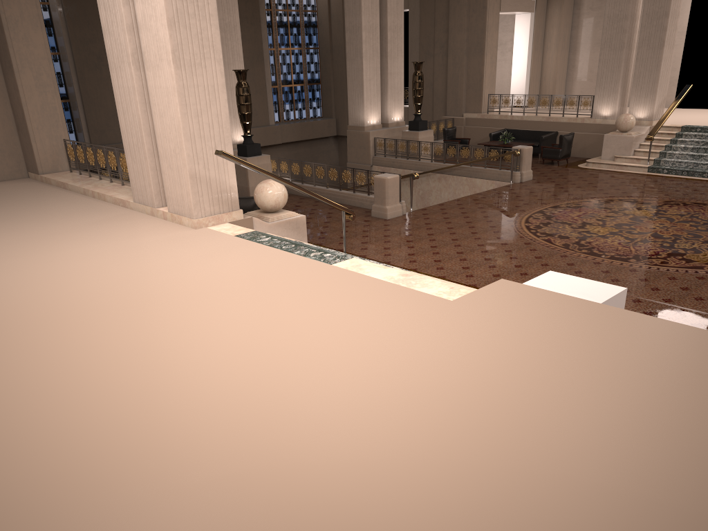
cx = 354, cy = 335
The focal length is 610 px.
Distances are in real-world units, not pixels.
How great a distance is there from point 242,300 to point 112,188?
592 cm

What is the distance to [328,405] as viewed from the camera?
375cm

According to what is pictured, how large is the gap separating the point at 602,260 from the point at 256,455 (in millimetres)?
7580

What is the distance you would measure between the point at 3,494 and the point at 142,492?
0.71m

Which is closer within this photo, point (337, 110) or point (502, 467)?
point (502, 467)

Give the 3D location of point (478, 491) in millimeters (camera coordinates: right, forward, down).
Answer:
(606, 2957, 760)

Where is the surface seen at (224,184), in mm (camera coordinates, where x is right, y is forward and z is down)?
(-1705, 8013, -1988)

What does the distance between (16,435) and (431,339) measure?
2799 millimetres

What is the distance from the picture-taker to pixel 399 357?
4.32 meters

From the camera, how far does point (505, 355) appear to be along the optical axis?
4.28 m

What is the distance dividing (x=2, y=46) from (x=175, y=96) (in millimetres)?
6098

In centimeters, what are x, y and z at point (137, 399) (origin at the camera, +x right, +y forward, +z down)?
(-138, 390, 41)

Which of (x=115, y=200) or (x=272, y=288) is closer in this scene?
(x=272, y=288)

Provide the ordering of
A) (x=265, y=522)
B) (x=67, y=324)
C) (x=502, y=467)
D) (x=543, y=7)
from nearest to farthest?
(x=265, y=522) < (x=502, y=467) < (x=67, y=324) < (x=543, y=7)

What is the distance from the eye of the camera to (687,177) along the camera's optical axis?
14886mm

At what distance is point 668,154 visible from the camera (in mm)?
15749

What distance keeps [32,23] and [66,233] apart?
558 centimetres

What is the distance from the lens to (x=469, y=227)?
11.3 metres

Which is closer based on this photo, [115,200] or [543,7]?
[115,200]

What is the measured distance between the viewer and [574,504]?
9.36 ft

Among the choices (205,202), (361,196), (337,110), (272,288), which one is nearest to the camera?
(272,288)

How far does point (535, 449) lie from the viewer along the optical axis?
10.7 feet

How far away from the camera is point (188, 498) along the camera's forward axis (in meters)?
2.99
